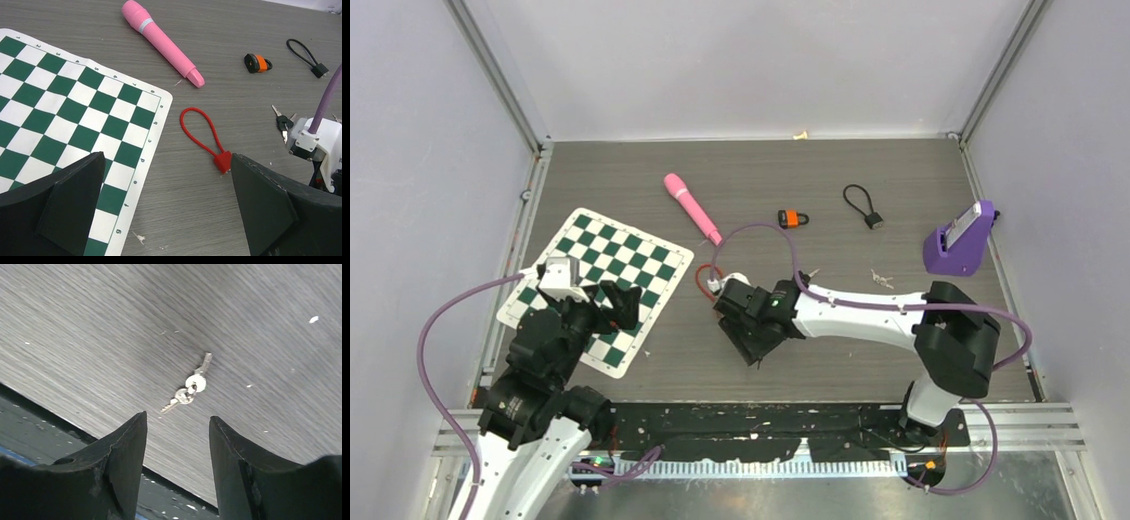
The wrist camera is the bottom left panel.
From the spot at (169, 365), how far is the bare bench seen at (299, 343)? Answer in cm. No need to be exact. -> 9
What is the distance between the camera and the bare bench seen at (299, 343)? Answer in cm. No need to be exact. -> 16
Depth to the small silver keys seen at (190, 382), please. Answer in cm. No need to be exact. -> 18
